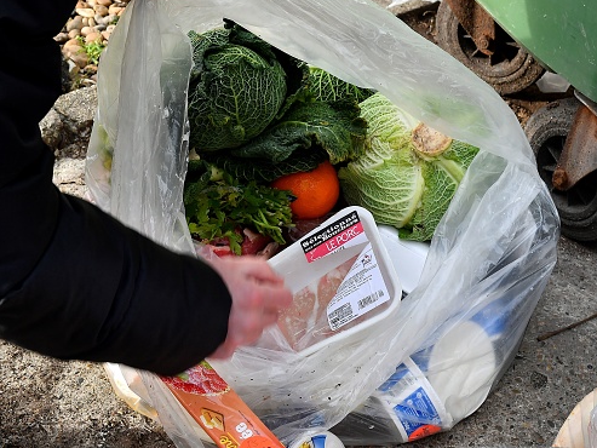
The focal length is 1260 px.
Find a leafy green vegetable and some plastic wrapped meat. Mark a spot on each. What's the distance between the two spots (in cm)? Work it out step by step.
Leafy green vegetable: at (405, 171), depth: about 151.2 cm
Plastic wrapped meat: at (314, 310), depth: about 144.9 cm
Difference in the image plane: about 19.5 cm
Depth difference = 151.2 - 144.9 = 6.3 cm
Total distance = sqrt(difference in the image plane^2 + depth difference^2) = sqrt(19.5^2 + 6.3^2) = 20.5 cm
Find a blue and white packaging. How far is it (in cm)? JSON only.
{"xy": [412, 402], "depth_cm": 137.7}
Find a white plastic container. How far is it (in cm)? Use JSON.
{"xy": [336, 281], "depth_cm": 146.2}
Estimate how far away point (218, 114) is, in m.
1.44
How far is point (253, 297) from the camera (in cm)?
108.6
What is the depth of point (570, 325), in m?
1.58
